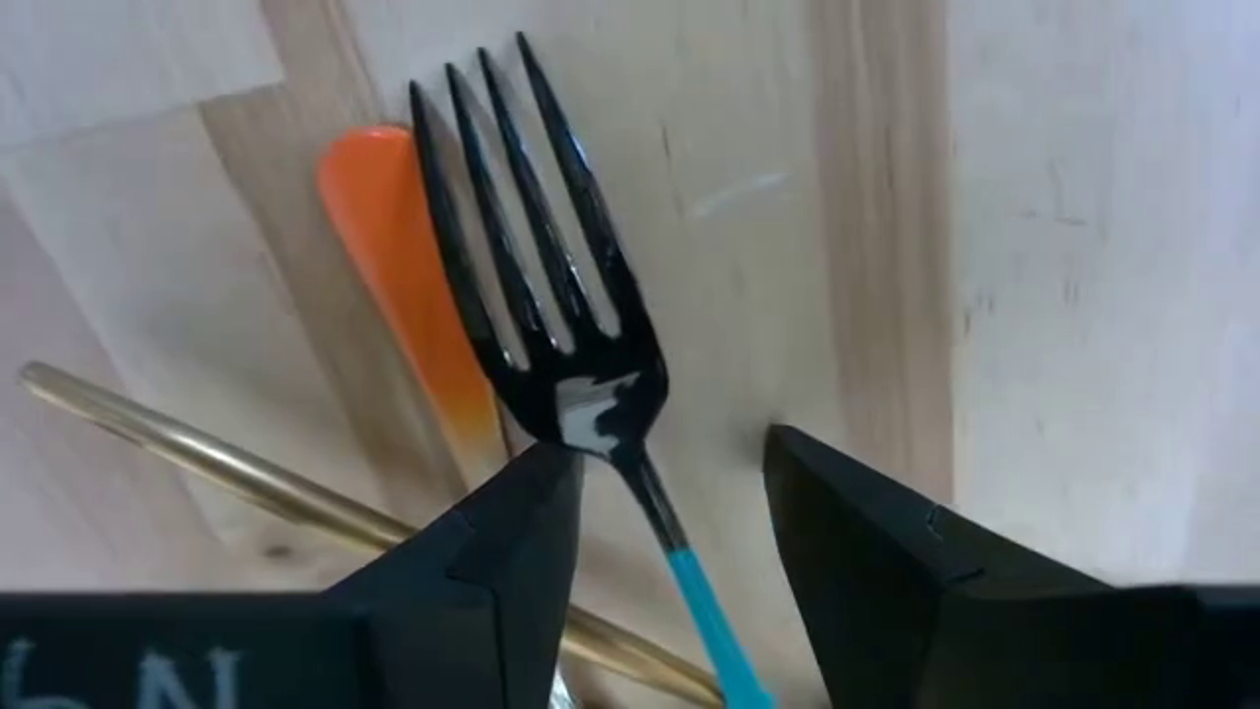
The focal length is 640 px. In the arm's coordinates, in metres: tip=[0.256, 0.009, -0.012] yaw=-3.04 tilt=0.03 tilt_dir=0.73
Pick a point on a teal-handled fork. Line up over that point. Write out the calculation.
Teal-handled fork: pixel (630, 379)
Going straight down, the gripper lands at: (688, 457)
Gap right in the picture ≈ -0.009 m
Gap up in the picture ≈ 0.018 m
Picture right, in the arm's axes = (cos(yaw), sin(yaw)) = (cos(-3.04), sin(-3.04)) = (-0.995, -0.101)
Picture up, in the arm's axes = (-sin(yaw), cos(yaw)) = (0.101, -0.995)
Move = gap right × picture right + gap up × picture up = -0.009 × (-0.995, -0.101) + 0.018 × (0.101, -0.995) = (0.011, -0.017) m
New position = tip + move = (0.256, 0.009) + (0.011, -0.017) = (0.267, -0.008) m
Distance to move = √(0.011² + (-0.017)²) = 0.02025 m
Already lined up (within 0.02 m)? 0.02025 ≥ 0.02, so no
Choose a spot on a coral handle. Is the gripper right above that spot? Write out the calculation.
Coral handle: pixel (412, 276)
Going straight down, the gripper lands at: (688, 457)
Gap right in the picture ≈ -0.041 m
Gap up in the picture ≈ 0.032 m
Picture right, in the arm's axes = (cos(yaw), sin(yaw)) = (cos(-3.04), sin(-3.04)) = (-0.995, -0.101)
Picture up, in the arm's axes = (-sin(yaw), cos(yaw)) = (0.101, -0.995)
Move = gap right × picture right + gap up × picture up = -0.041 × (-0.995, -0.101) + 0.032 × (0.101, -0.995) = (0.044, -0.028) m
New position = tip + move = (0.256, 0.009) + (0.044, -0.028) = (0.300, -0.019) m
Distance to move = √(0.044² + (-0.028)²) = 0.052 m
Lined up (within 0.02 m)? 0.052 ≥ 0.02, so no
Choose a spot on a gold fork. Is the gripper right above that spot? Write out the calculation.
Gold fork: pixel (217, 463)
Going straight down, the gripper lands at: (688, 457)
Gap right in the picture ≈ -0.077 m
Gap up in the picture ≈ 0.000 m
Picture right, in the arm's axes = (cos(yaw), sin(yaw)) = (cos(-3.04), sin(-3.04)) = (-0.995, -0.101)
Picture up, in the arm's axes = (-sin(yaw), cos(yaw)) = (0.101, -0.995)
Move = gap right × picture right + gap up × picture up = -0.077 × (-0.995, -0.101) + 0.000 × (0.101, -0.995) = (0.077, 0.008) m
New position = tip + move = (0.256, 0.009) + (0.077, 0.008) = (0.333, 0.017) m
Distance to move = √(0.077² + 0.008²) = 0.077 m
Lined up (within 0.02 m)? 0.077 ≥ 0.02, so no
